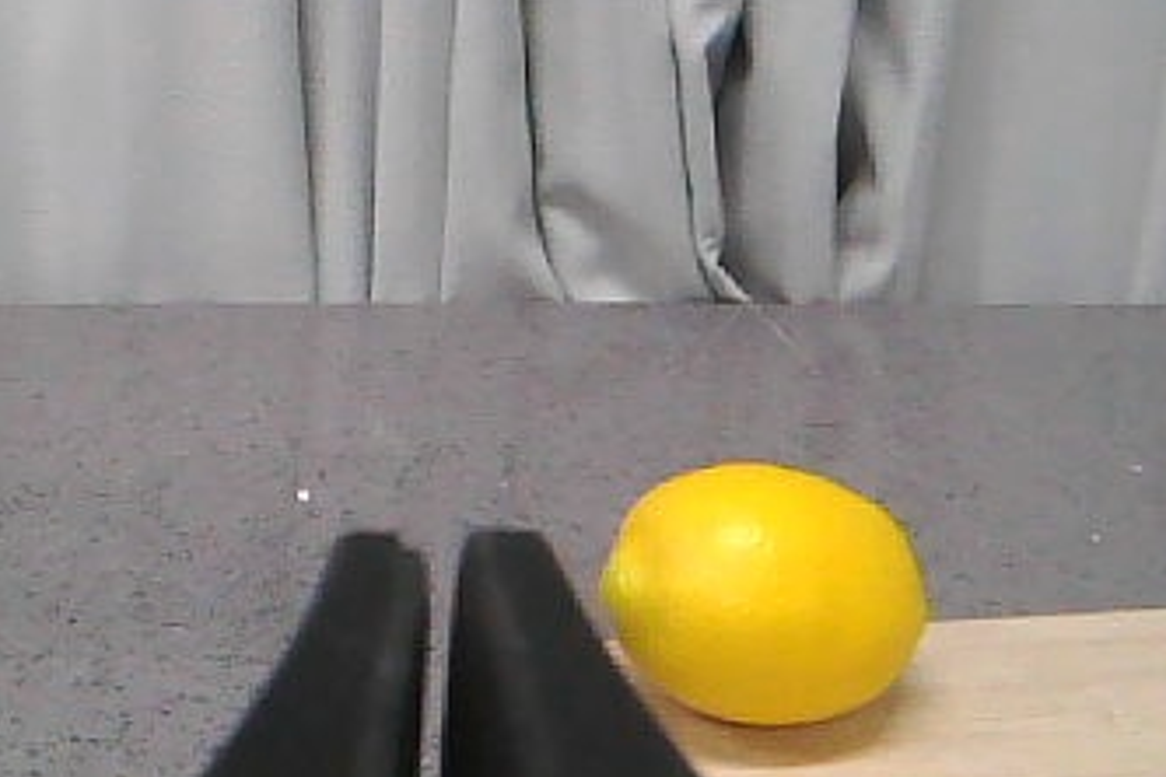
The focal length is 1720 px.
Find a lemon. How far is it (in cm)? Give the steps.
Position in the image: (765, 596)
Edge pixels: (618, 539), (911, 656)
Size in the image = sqrt((911 - 618)**2 + (656 - 539)**2) = 315 px
Actual size ~ 7.7 cm
Depth = focal length * actual size / size in the image = 1720 * 7.7 / 315 = 42.0 cm
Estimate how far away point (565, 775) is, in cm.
8.4
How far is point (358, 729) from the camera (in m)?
0.09
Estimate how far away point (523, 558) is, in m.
0.11
